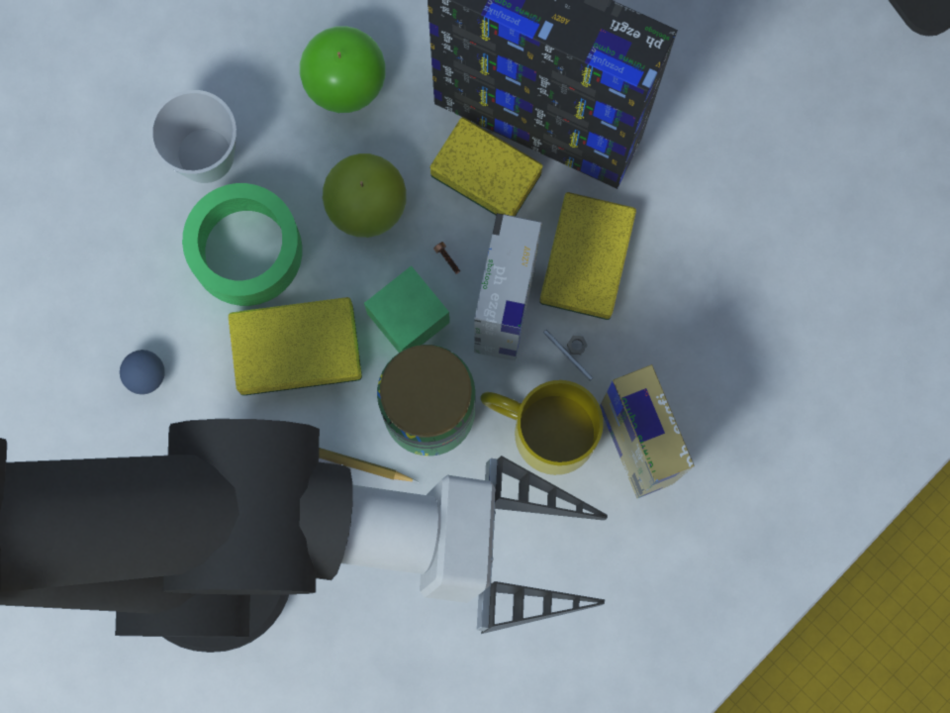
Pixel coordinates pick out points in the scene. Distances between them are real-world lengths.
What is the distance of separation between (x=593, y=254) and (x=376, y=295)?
20.1cm

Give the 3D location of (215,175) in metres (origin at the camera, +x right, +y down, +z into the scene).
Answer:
(-0.236, -0.164, 1.664)

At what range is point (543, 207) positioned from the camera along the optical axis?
169.2 centimetres

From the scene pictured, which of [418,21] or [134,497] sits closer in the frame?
[134,497]

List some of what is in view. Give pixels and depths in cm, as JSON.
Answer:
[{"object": "bolt", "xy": [445, 255], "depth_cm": 167.7}, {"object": "box", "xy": [552, 75], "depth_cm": 147.0}]

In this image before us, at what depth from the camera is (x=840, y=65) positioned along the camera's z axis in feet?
5.625

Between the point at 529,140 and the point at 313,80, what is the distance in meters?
0.204

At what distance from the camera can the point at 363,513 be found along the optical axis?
1.280 m

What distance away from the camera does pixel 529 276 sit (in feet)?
4.939

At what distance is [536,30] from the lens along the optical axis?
140.8 centimetres

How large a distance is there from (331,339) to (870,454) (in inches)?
19.63

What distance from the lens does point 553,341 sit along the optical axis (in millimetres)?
1668

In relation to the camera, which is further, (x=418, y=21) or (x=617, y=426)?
(x=418, y=21)

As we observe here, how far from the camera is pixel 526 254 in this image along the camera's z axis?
1.508m

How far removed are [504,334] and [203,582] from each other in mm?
415

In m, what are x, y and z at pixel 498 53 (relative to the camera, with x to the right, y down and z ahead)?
(0.019, -0.245, 1.481)

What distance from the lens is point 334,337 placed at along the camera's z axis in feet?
5.385

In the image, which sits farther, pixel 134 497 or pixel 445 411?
pixel 445 411
